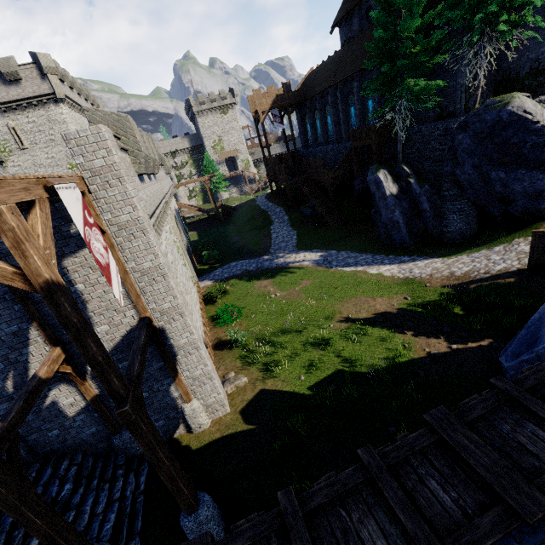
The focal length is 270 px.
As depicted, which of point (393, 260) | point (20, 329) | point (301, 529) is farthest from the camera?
point (393, 260)

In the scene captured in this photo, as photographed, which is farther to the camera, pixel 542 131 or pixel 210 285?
pixel 210 285

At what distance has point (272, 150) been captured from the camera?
69.9 m

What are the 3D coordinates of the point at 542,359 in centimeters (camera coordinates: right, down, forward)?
(721, 233, 727)

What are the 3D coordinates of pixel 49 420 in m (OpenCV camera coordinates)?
(-7.39, 4.91, 9.05)

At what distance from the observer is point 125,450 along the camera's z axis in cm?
1005

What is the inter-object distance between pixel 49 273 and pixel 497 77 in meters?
26.8

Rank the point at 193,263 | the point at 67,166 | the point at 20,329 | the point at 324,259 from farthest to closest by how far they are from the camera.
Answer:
the point at 67,166 > the point at 193,263 > the point at 324,259 > the point at 20,329

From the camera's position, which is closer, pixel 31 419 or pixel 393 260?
pixel 31 419

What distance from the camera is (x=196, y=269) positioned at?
27.5 m

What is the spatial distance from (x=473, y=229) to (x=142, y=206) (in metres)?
21.6

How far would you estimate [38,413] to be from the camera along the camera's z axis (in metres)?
8.86

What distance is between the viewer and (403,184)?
822 inches

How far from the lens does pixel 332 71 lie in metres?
30.1

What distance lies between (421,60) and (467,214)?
10.5m

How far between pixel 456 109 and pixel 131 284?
22.9 meters

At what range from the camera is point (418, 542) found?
93.4 inches

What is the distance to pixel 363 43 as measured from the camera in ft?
83.1

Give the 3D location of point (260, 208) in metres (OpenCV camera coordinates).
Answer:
(-1.75, -9.12, 38.66)

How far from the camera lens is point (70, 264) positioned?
774 cm

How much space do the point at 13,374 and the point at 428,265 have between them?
20.5 meters

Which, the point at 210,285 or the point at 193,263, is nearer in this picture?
the point at 210,285

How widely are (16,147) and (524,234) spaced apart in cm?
4654
